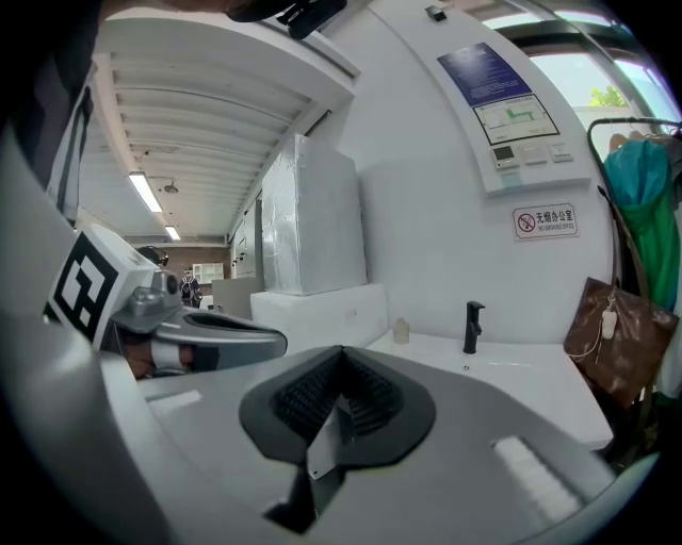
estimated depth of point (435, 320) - 51.0 cm.
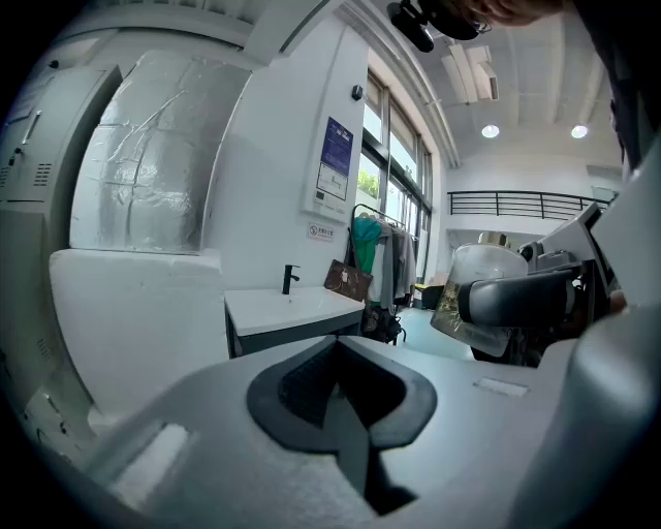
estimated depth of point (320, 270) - 116.1 cm.
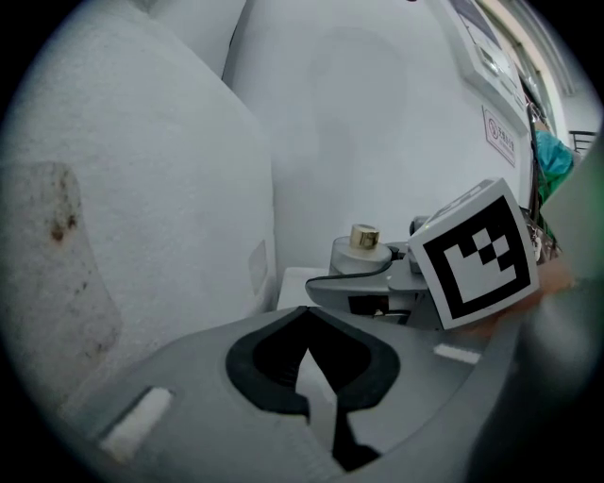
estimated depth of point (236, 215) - 11.8 cm.
